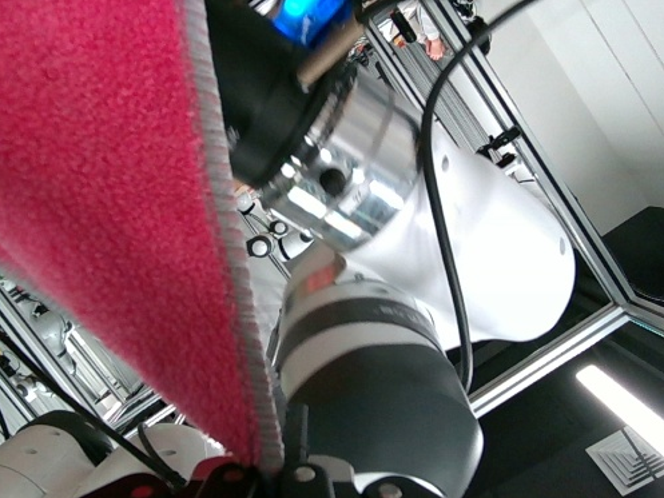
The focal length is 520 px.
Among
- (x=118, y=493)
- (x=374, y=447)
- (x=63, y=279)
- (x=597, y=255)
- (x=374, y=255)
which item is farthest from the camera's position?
(x=597, y=255)

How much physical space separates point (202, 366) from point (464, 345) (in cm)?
19.1

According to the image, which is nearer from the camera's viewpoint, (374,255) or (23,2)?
(23,2)

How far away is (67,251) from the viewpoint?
130mm

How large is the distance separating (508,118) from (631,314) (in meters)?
0.484

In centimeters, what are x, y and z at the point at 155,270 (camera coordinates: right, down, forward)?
(-4.4, 0.5, 12.7)

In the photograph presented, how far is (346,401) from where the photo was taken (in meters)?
0.228

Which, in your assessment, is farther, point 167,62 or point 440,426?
point 440,426

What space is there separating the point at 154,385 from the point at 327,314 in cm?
14.8

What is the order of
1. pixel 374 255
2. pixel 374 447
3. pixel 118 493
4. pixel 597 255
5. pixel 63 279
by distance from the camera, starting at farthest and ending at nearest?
pixel 597 255 → pixel 374 255 → pixel 374 447 → pixel 63 279 → pixel 118 493

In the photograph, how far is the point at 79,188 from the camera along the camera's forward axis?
12.7 cm

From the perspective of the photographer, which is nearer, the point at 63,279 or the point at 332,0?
the point at 63,279

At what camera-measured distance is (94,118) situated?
0.126 metres

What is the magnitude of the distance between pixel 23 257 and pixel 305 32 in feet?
0.517

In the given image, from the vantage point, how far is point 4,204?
130 millimetres

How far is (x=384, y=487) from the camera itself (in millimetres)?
111

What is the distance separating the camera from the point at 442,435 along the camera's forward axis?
22.8 cm

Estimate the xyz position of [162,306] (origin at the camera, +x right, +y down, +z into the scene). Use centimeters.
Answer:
(-4.3, 1.4, 12.8)

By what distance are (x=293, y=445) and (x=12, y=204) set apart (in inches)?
3.78

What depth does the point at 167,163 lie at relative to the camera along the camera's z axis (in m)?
0.125

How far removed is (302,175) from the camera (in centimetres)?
24.8

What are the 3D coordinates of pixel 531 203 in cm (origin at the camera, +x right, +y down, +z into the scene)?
(11.4, -2.6, 30.2)

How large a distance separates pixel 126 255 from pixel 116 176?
0.020 metres
